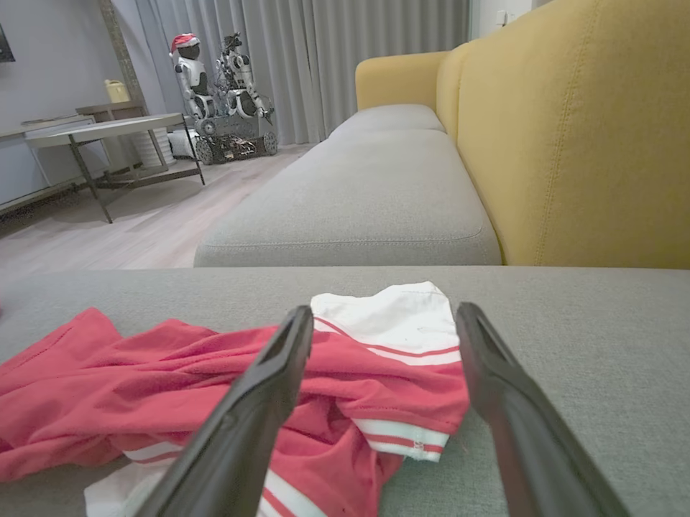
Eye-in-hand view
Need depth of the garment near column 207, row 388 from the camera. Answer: About 21.5 cm
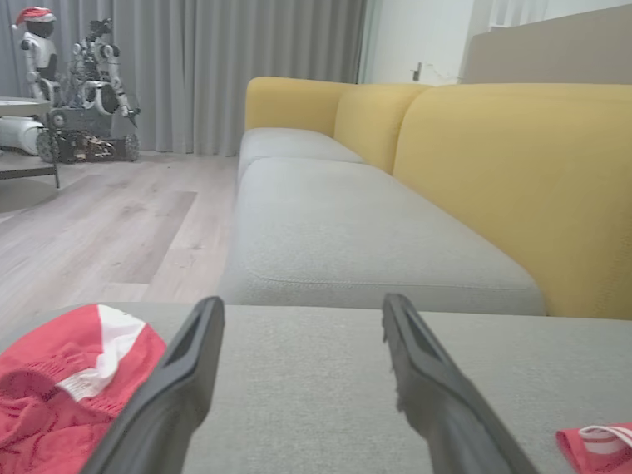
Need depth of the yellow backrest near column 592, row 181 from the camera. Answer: About 70.8 cm
